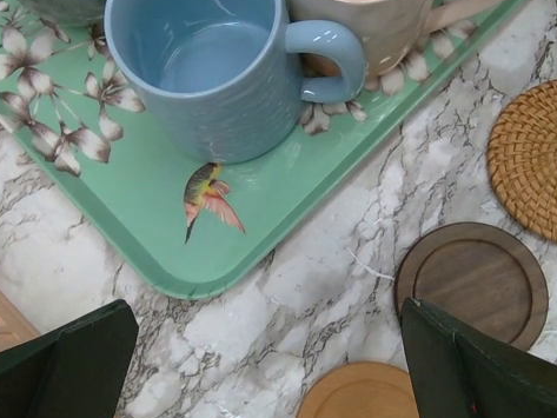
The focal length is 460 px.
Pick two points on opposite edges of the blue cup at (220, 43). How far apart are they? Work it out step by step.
Physical size ≈ 8.4 cm
Endpoints: (142, 98), (283, 1)
Apparent size = √((283 - 142)² + (98 - 1)²) = 171 px
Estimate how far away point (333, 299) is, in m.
0.290
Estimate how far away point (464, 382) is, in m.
0.099
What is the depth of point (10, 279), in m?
0.314
